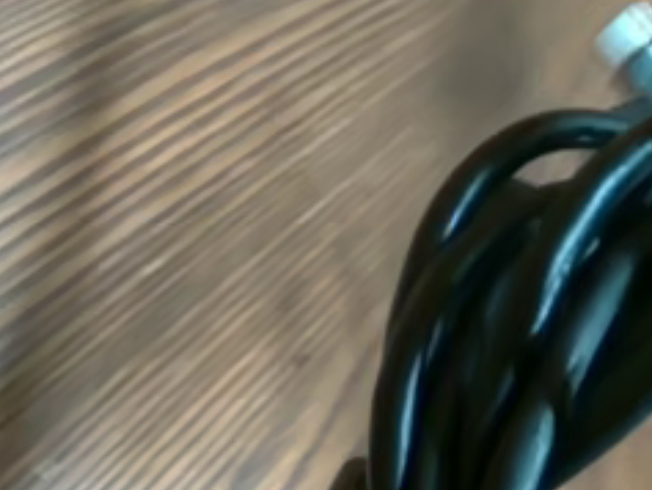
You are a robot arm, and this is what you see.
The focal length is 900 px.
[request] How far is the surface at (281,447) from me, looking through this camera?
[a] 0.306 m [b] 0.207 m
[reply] [b] 0.207 m
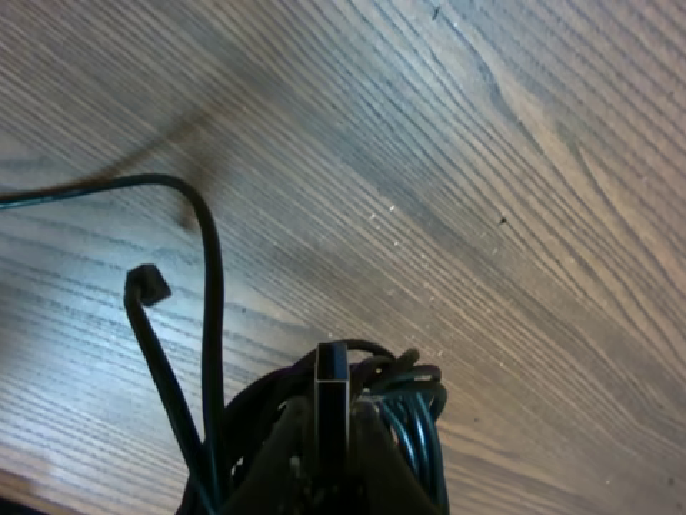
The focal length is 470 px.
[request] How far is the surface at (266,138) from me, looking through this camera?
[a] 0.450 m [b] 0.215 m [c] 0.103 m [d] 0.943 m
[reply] [b] 0.215 m
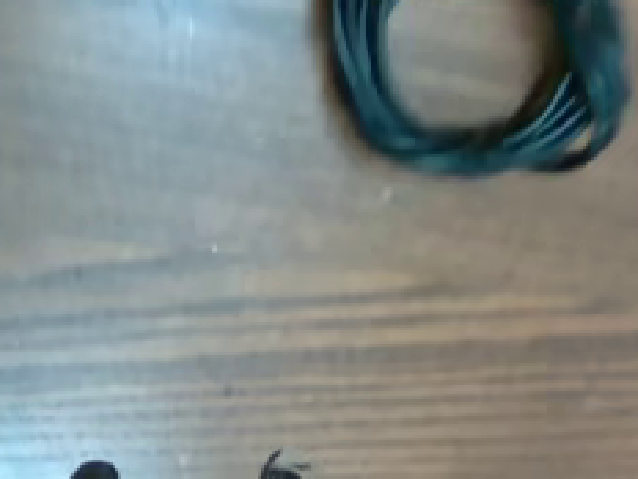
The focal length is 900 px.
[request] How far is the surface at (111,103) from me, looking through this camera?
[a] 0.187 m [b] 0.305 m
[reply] [b] 0.305 m
